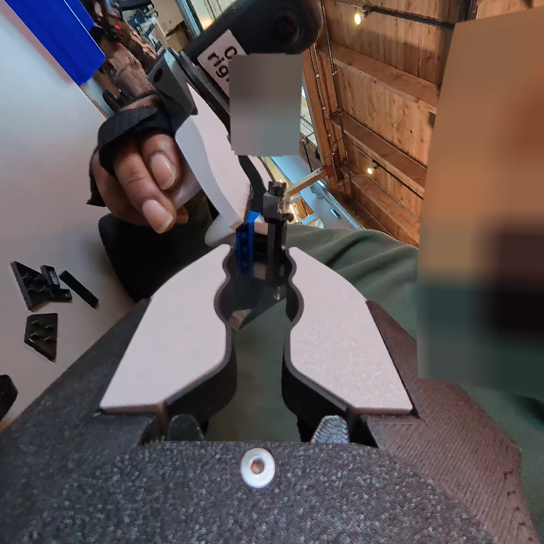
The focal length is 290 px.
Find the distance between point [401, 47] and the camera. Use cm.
355.1

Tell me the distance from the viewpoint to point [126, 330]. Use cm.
8.0

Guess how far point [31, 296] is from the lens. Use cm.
16.0

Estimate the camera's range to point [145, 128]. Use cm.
13.9

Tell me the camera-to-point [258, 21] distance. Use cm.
17.6

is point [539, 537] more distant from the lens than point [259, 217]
yes

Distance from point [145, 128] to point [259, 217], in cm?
7.4

